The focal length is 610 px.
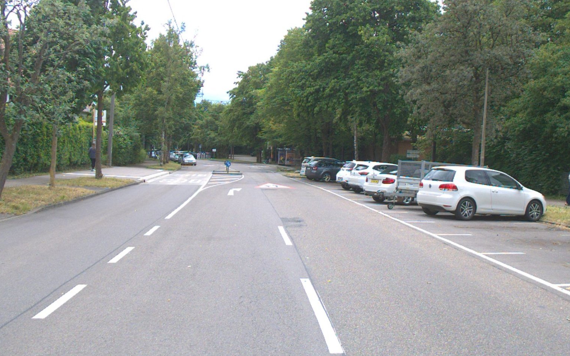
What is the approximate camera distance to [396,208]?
20.3 metres

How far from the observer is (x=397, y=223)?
1499cm

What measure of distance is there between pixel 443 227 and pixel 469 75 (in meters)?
11.0

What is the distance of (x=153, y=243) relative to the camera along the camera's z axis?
10.8 metres

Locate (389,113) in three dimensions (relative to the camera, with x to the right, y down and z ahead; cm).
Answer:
(667, -391, 3860)

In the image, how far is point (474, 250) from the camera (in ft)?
35.6

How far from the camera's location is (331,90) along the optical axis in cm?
3716

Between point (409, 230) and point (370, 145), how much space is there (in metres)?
57.7

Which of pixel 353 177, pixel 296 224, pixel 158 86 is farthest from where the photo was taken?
pixel 158 86

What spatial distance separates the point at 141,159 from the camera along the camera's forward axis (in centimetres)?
6787

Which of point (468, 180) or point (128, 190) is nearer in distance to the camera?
point (468, 180)

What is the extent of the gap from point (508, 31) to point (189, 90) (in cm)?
3980

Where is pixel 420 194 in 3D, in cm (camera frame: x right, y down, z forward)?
(404, 48, 1810)

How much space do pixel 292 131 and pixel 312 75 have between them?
30882 millimetres

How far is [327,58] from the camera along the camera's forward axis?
37.5 m

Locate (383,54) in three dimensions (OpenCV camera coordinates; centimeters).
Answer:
(577, -693, 3553)

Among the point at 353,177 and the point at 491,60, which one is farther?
the point at 353,177

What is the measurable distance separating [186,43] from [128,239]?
52.6 meters

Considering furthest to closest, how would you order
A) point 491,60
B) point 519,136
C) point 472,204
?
point 519,136 → point 491,60 → point 472,204

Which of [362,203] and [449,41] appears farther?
[449,41]

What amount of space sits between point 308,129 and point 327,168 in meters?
29.2

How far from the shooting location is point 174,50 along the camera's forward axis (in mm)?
60612

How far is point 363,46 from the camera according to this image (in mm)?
36744
